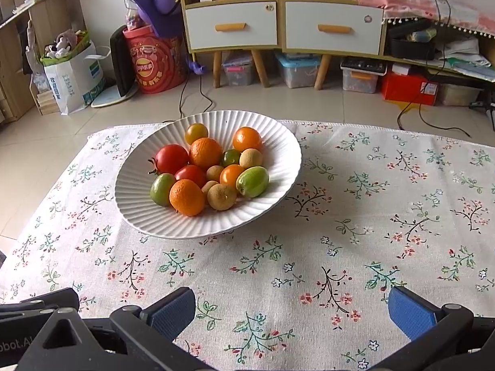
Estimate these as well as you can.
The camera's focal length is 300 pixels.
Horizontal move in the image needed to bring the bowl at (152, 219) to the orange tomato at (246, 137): right.
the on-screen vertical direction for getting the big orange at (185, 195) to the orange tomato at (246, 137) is up
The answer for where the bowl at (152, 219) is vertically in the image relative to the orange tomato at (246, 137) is down.
